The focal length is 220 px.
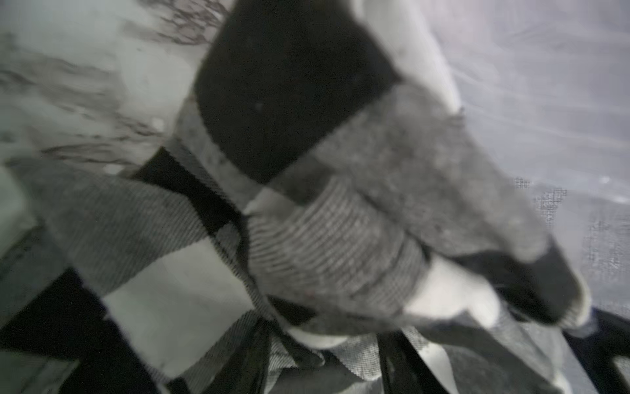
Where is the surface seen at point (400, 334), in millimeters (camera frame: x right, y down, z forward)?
(27, 43, 75)

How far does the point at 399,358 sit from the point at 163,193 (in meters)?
0.093

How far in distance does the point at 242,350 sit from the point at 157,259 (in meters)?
0.042

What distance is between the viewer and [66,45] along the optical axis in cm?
7.4

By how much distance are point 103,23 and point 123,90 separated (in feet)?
0.069

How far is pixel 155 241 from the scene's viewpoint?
0.247ft

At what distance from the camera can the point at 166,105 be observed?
93mm

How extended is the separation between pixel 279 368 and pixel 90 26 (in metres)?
0.140

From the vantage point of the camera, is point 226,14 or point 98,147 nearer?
point 98,147

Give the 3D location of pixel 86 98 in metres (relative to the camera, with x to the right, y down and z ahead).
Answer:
(-0.083, -0.034, 0.078)

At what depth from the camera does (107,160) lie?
8.2 cm

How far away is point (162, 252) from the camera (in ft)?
0.253

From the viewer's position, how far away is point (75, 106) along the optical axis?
7.6cm

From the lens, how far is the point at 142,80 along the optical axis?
0.288 ft

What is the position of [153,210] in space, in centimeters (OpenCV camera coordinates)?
(-5.7, 0.3, 7.4)

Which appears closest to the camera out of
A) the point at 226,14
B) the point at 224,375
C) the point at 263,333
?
the point at 224,375

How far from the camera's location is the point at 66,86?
0.245ft

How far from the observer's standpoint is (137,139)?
87 mm

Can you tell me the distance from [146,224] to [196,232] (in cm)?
1.5

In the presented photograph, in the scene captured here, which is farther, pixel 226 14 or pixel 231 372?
pixel 226 14

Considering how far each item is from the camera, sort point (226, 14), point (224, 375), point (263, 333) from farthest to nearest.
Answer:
point (226, 14)
point (263, 333)
point (224, 375)

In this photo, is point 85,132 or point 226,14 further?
point 226,14
